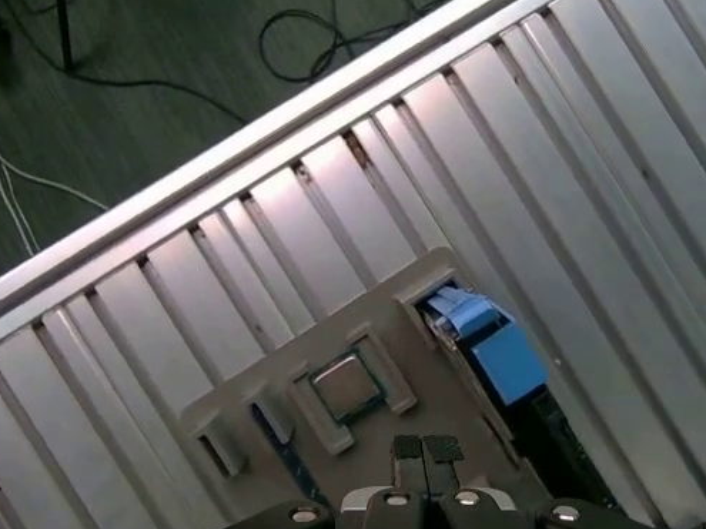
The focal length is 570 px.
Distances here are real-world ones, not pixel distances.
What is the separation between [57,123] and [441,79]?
1.12 m

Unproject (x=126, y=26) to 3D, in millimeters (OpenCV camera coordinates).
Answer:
(-489, -515, 1224)

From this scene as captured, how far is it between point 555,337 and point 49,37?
1.28 meters

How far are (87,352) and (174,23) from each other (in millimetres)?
1039

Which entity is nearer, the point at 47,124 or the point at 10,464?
the point at 10,464

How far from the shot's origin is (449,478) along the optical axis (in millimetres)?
135

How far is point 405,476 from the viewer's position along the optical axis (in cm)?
13.5

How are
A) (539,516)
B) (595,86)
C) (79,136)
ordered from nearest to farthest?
(539,516)
(595,86)
(79,136)

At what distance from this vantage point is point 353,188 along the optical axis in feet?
1.24

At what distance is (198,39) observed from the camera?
122.1 centimetres

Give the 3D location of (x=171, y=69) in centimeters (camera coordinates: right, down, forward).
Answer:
(-38.9, -42.2, 122.4)

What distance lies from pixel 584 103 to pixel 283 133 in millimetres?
207

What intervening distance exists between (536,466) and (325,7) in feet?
3.90

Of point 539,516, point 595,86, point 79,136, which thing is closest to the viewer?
point 539,516

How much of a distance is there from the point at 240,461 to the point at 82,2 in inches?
48.02

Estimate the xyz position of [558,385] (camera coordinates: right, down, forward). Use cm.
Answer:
(13.8, 8.2, 37.6)

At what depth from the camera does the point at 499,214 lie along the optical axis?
0.38 m

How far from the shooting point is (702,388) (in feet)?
1.22

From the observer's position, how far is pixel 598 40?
37.4cm

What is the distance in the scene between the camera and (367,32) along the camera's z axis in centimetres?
121.4

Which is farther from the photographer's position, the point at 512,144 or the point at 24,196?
the point at 24,196

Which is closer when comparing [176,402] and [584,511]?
[584,511]

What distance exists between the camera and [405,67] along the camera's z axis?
38.0 centimetres
